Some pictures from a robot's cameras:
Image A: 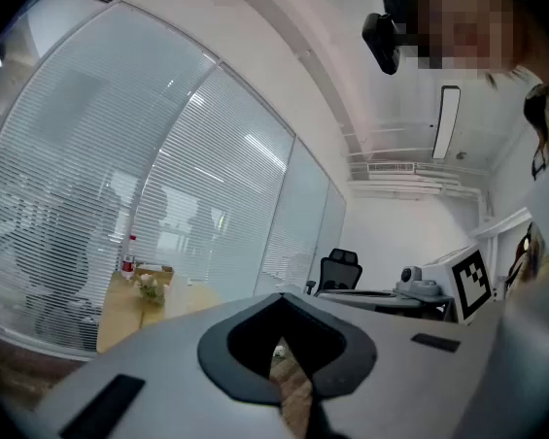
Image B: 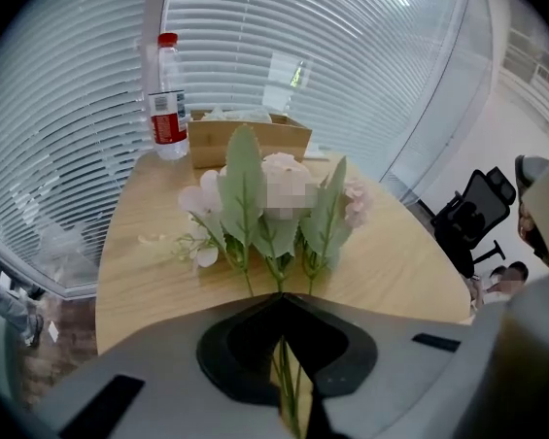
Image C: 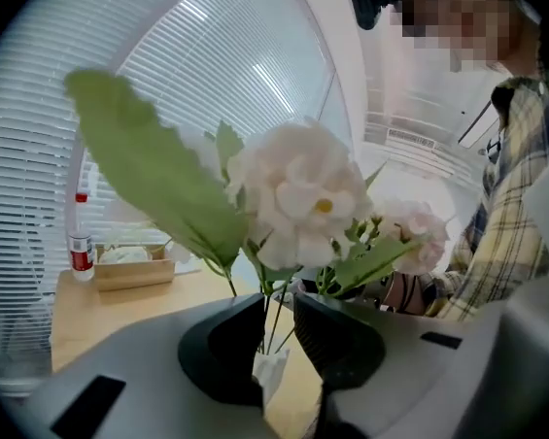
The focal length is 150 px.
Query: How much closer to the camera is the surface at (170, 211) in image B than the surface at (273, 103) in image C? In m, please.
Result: 0.46 m
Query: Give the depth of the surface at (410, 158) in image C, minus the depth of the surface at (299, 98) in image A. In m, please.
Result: 0.39 m
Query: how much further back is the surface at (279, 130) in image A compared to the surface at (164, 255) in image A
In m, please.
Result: 0.62 m
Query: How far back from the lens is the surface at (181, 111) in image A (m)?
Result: 0.75 m
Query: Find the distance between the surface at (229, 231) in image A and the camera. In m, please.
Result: 1.11 m
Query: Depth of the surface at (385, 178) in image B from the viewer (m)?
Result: 0.80 m
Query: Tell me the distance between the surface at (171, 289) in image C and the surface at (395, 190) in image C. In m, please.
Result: 3.50 m
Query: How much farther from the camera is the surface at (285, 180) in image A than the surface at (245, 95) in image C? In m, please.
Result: 1.00 m
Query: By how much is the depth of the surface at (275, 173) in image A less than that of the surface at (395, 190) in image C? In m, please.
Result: 0.98 m
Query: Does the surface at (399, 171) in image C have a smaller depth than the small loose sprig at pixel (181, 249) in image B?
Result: no
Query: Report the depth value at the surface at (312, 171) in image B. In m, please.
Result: 0.32 m
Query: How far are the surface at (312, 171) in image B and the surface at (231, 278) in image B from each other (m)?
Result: 0.28 m
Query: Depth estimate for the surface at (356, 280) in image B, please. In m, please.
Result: 0.15 m
